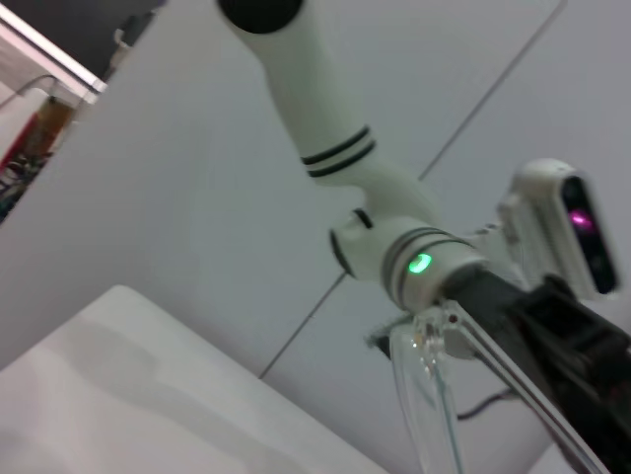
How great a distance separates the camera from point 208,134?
2.460 feet

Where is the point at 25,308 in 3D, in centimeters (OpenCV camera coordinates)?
(-38.0, 8.9, 77.3)

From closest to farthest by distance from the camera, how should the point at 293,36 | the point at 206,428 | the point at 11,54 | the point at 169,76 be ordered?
the point at 293,36, the point at 206,428, the point at 169,76, the point at 11,54

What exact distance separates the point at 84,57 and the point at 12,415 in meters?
3.905

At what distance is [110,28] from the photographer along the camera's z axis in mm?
3763

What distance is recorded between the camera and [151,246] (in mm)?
767

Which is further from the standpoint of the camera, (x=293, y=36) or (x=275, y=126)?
(x=275, y=126)

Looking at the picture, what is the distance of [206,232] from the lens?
0.768 meters

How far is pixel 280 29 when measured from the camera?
1.230 feet

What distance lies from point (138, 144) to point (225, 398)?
330 mm

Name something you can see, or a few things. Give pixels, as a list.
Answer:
- lens (423, 396)

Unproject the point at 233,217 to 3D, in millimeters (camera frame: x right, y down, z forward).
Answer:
(-114, -27, 766)

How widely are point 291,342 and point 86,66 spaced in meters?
3.650

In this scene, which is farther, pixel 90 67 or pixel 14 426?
pixel 90 67

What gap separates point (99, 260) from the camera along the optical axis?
0.767 metres

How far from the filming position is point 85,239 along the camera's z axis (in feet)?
2.504

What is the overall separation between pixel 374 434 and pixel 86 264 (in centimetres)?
44.3

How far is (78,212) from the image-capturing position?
75.9 centimetres
